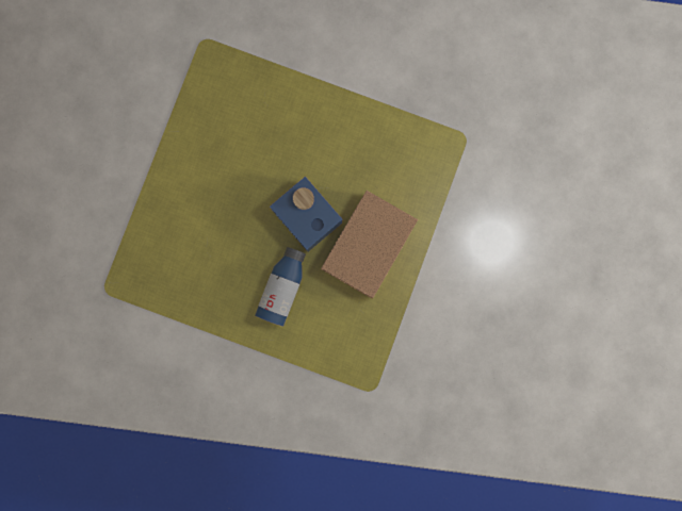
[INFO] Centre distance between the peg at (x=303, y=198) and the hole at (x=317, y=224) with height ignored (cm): 4
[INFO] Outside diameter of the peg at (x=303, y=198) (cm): 3
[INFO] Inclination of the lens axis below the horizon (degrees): 86
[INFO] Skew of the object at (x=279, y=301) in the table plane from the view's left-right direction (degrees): 69
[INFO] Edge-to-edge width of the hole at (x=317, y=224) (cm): 2
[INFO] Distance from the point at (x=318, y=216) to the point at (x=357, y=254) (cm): 8
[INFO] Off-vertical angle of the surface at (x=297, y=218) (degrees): 90
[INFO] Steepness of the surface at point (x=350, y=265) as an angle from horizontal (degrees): 0
